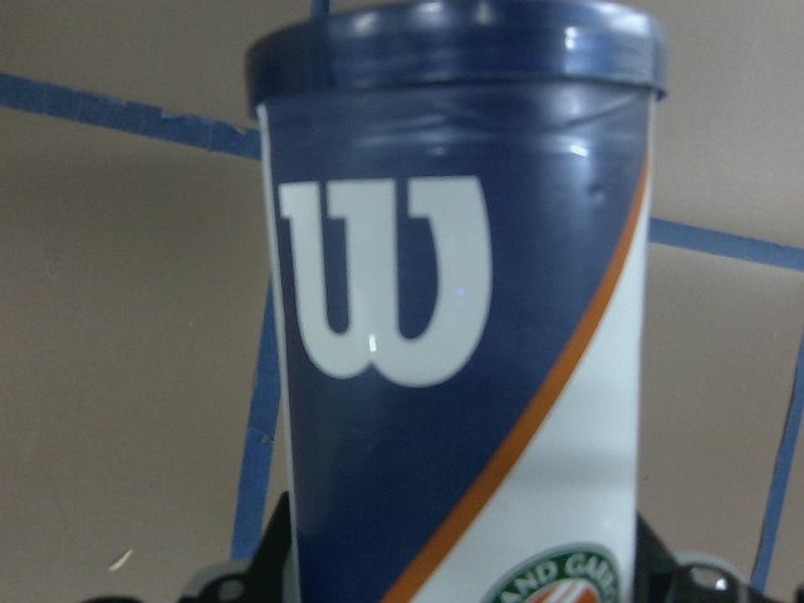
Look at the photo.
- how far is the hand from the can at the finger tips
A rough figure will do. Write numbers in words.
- Four inches.
